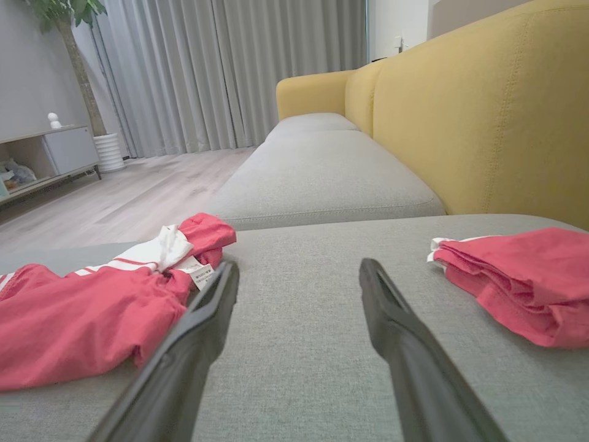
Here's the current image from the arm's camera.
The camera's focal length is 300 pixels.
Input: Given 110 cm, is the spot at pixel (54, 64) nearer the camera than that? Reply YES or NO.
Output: NO
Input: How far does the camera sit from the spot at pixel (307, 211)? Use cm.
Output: 63.1 cm
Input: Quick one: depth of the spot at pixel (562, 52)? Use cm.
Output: 46.1 cm
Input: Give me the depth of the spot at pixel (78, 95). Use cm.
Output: 297.9 cm
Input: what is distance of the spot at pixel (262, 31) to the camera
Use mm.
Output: 3241 mm
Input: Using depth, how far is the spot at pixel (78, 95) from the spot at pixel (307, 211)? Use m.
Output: 3.383 m
